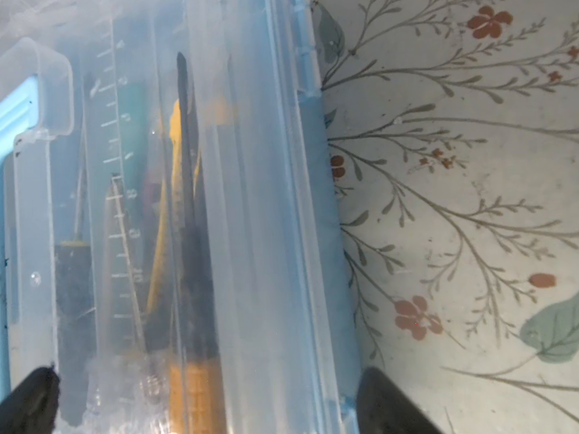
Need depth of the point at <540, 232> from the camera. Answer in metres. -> 0.183 m from the camera.
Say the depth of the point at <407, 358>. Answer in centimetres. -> Estimated at 20.3 cm.
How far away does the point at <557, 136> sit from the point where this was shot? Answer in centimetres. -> 18.0 cm, roughly.
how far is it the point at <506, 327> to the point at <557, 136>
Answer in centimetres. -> I get 7.5 cm.
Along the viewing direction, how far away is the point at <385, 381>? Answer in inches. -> It's roughly 3.8 in from the lens.
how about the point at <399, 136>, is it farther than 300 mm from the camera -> no
